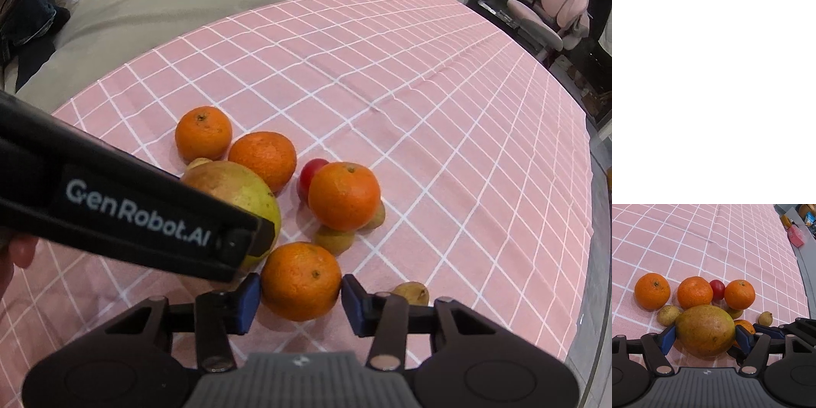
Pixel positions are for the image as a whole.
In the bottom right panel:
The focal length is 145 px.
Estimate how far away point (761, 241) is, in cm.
38.7
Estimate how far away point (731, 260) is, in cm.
28.4
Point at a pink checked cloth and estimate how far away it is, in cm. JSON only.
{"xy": [687, 221], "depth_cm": 28.1}
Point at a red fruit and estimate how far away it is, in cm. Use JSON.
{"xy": [717, 290], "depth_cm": 20.8}
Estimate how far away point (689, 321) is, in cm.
14.0
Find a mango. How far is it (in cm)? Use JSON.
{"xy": [705, 330], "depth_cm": 13.4}
